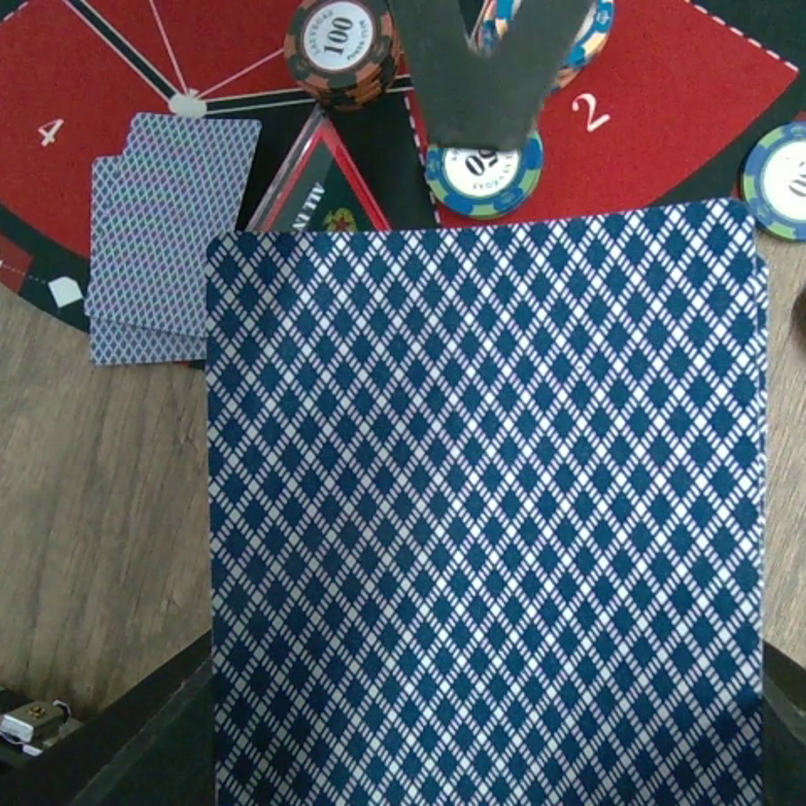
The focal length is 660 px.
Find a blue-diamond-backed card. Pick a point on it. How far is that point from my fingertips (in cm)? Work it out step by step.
Where the fingertips would meet: at (474, 648), depth ~ 9.5 cm
Blue-diamond-backed card: at (487, 437), depth ~ 7.1 cm
Forward = object depth - fingertip depth = 7.1 - 9.5 = -2.4 cm
Right of the fingertips ~ 0.1 cm
Down from the fingertips ~ -3.2 cm
Total distance = sqrt(forward**2 + right**2 + down**2) = sqrt((-2.4)**2 + 0.1**2 + (-3.2)**2) = 4.0 cm
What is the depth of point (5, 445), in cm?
26.7
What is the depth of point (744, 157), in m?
0.224
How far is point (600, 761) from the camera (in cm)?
6.8
